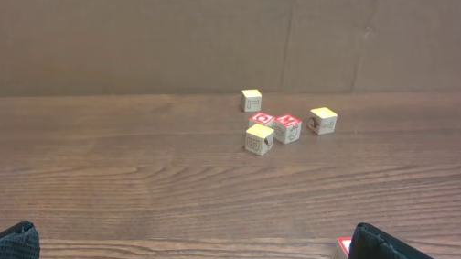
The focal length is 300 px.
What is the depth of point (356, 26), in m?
0.54
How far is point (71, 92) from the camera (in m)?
0.65
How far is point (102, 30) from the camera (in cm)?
57.7
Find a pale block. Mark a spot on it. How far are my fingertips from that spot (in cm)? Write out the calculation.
Where the fingertips would meet: pixel (187, 239), depth ≈ 9.5 cm
Pale block: pixel (285, 124), depth ≈ 43.5 cm
Forward = object depth − fingertip depth = 43.5 − 9.5 = 34.0 cm
Right of the fingertips ≈ 14.0 cm
Down from the fingertips ≈ -4.9 cm
Straight-line distance = √(forward² + right² + down²) = √(34.0² + 14.0² + (-4.9)²) = 37.1 cm
